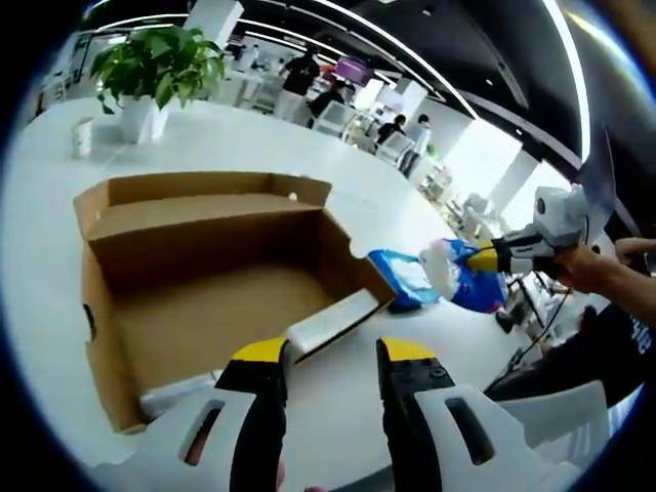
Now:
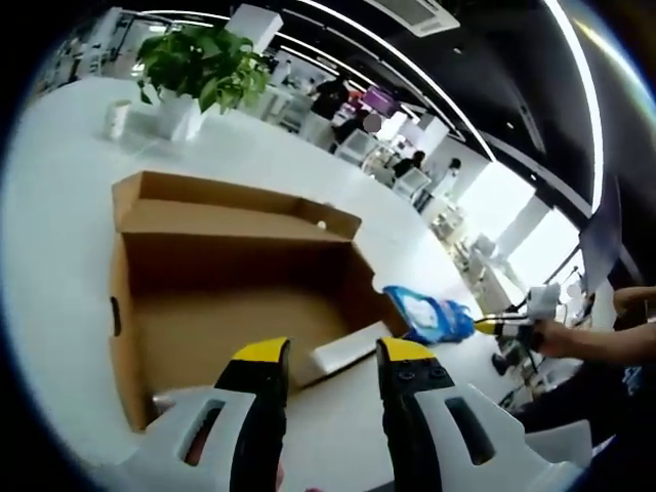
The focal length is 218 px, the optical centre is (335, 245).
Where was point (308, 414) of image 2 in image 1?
[298, 396]
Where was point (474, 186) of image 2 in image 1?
[459, 144]
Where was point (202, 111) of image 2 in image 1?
[160, 108]
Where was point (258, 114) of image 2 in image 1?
[231, 102]
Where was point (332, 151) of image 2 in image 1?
[310, 126]
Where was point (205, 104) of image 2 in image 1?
[162, 100]
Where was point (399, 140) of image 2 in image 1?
[377, 107]
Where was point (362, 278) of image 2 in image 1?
[338, 245]
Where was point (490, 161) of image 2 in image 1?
[473, 119]
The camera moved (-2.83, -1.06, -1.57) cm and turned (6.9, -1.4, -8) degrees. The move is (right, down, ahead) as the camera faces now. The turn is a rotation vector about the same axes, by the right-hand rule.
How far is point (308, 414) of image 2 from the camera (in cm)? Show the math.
In image 1: (298, 396)
Lens distortion: too large to triangulate
Estimated depth ≈ 18.3 cm
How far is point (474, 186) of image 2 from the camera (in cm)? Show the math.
In image 1: (459, 144)
Lens distortion: too large to triangulate
Estimated depth ≈ 477.3 cm
